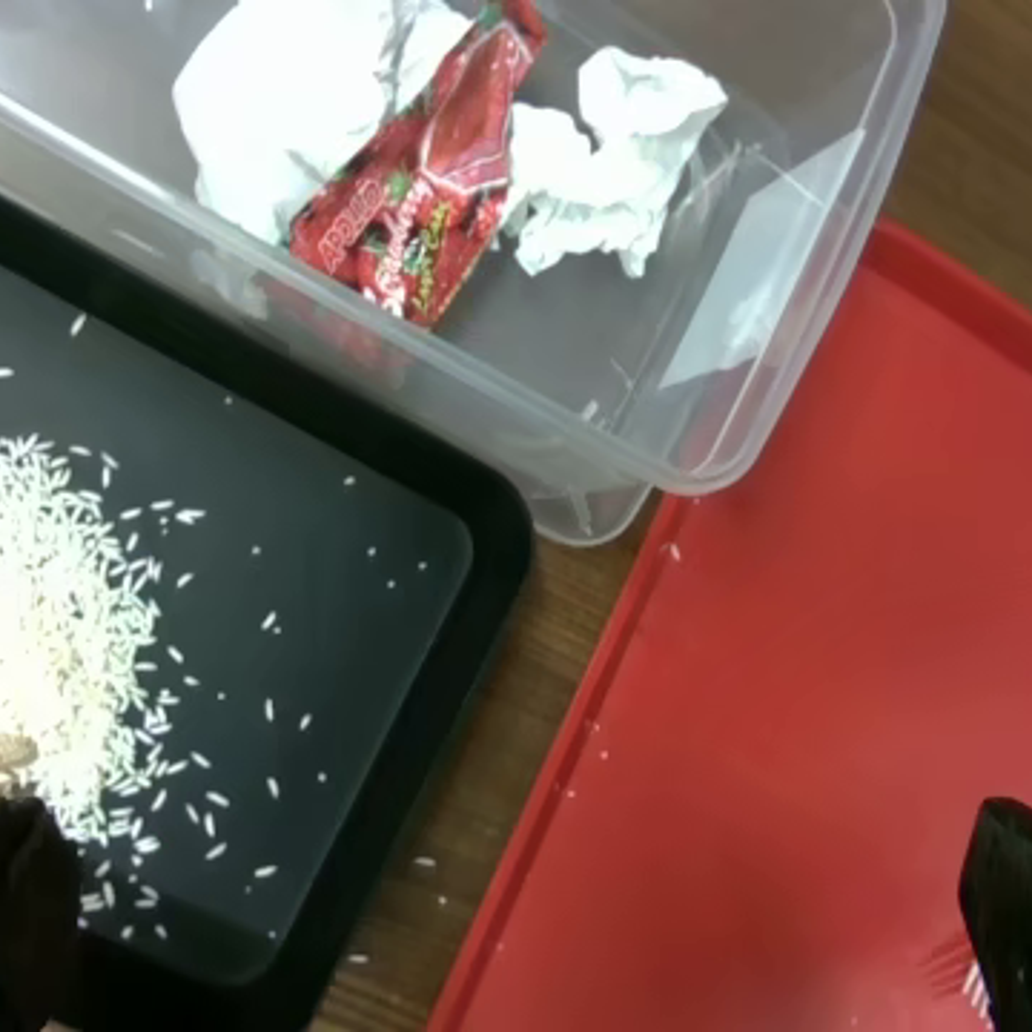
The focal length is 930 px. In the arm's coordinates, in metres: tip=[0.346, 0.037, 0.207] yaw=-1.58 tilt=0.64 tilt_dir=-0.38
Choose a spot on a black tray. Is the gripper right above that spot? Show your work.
Black tray: at (362, 534)
Going straight down, the gripper lands at: (346, 705)
Error right in the image ~ 0.003 m
Error up in the image ~ 0.056 m
Image right, in the arm's axes = (cos(yaw), sin(yaw)) = (cos(-1.58), sin(-1.58)) = (-0.009, -1.000)
Image up, in the arm's axes = (-sin(yaw), cos(yaw)) = (1.000, -0.009)
Move = error right * image right + error up * image up = 0.003 * (-0.009, -1.000) + 0.056 * (1.000, -0.009) = (0.056, -0.004) m
New position = tip + move = (0.346, 0.037) + (0.056, -0.004) = (0.402, 0.033) m
Length of the move = sqrt(0.056**2 + (-0.004)**2) = 0.056 m
Lined up (within 0.02 m)? 0.056 >= 0.02, so no
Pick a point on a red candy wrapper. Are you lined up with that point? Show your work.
Red candy wrapper: at (394, 230)
Going straight down, the gripper lands at: (346, 705)
Error right in the image ~ 0.008 m
Error up in the image ~ 0.151 m
Image right, in the arm's axes = (cos(yaw), sin(yaw)) = (cos(-1.58), sin(-1.58)) = (-0.009, -1.000)
Image up, in the arm's axes = (-sin(yaw), cos(yaw)) = (1.000, -0.009)
Move = error right * image right + error up * image up = 0.008 * (-0.009, -1.000) + 0.151 * (1.000, -0.009) = (0.151, -0.009) m
New position = tip + move = (0.346, 0.037) + (0.151, -0.009) = (0.497, 0.028) m
Length of the move = sqrt(0.151**2 + (-0.009)**2) = 0.151 m
Lined up (within 0.02 m)? 0.151 >= 0.02, so no
